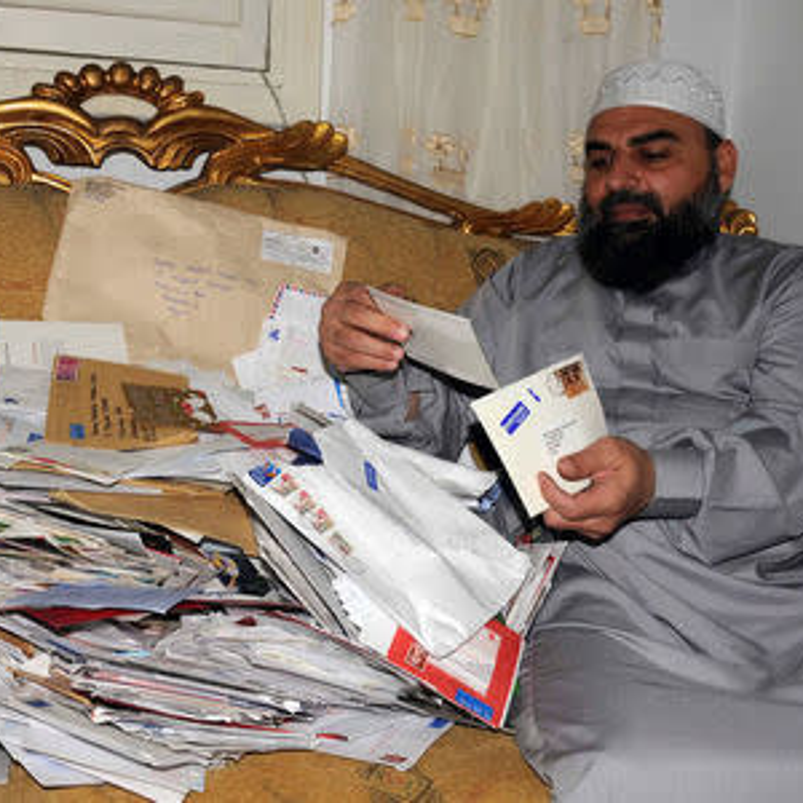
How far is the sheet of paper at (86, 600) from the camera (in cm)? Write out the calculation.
Edge pixels: (9, 597), (184, 600)
Real size ≈ 19.9 cm
Size in pixels = √((184 − 9)² + (600 − 597)²) = 175 px
Focal length ≈ 1050 px
Depth = focal length × real size ÷ size in pixels = 1050 × 19.9 ÷ 175 = 119.4 cm
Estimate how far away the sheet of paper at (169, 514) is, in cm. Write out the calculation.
Edge pixels: (58, 493), (258, 544)
Real size ≈ 24.7 cm
Size in pixels = √((258 − 58)² + (544 − 493)²) = 206 px
Depth = focal length × real size ÷ size in pixels = 1050 × 24.7 ÷ 206 = 125.9 cm
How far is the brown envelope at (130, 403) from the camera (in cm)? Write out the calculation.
Edge pixels: (47, 404), (197, 425)
Real size ≈ 20.7 cm
Size in pixels = √((197 − 47)² + (425 − 404)²) = 151 px
Depth = focal length × real size ÷ size in pixels = 1050 × 20.7 ÷ 151 = 143.9 cm
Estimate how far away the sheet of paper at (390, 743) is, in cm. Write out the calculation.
Edge pixels: (310, 725), (436, 743)
Real size ≈ 15.2 cm
Size in pixels = √((436 − 310)² + (743 − 725)²) = 127 px
Depth = focal length × real size ÷ size in pixels = 1050 × 15.2 ÷ 127 = 125.7 cm
